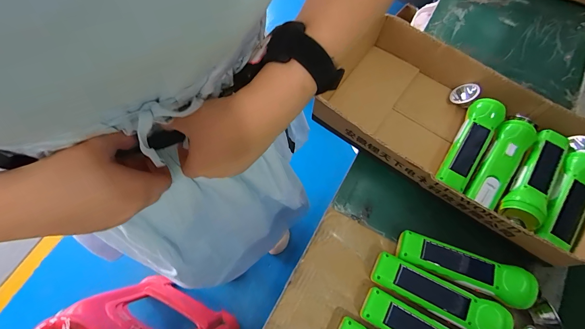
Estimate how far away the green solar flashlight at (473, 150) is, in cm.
44.3
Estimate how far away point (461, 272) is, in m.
0.371
